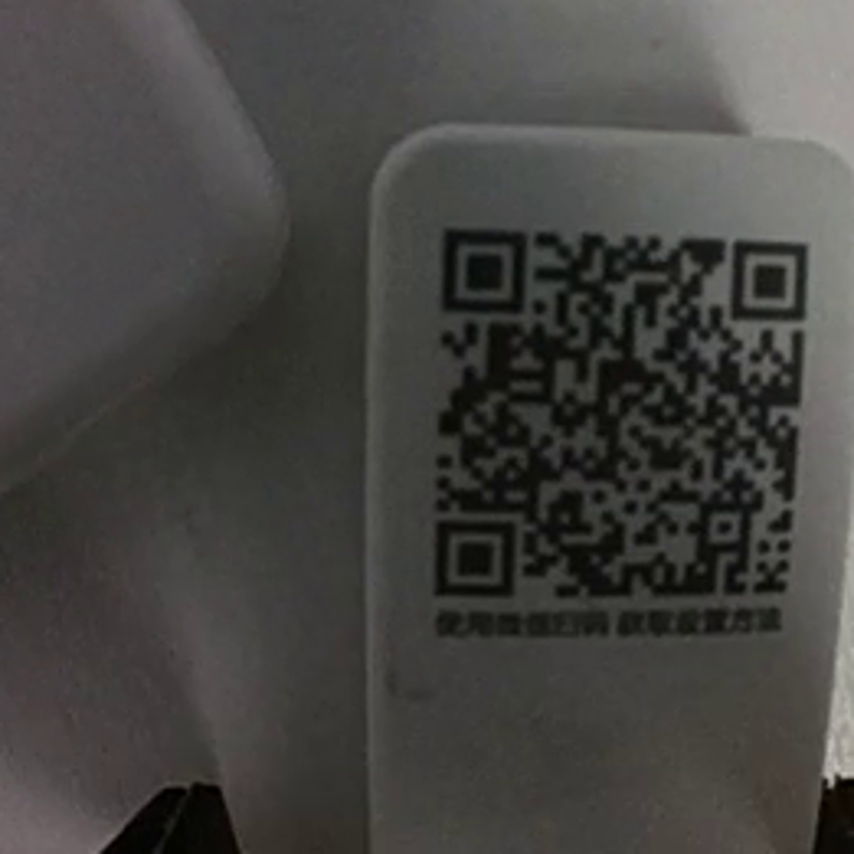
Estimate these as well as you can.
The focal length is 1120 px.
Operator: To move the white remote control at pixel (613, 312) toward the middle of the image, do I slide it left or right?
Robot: left
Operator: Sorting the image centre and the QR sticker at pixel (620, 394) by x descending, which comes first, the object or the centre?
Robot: the object
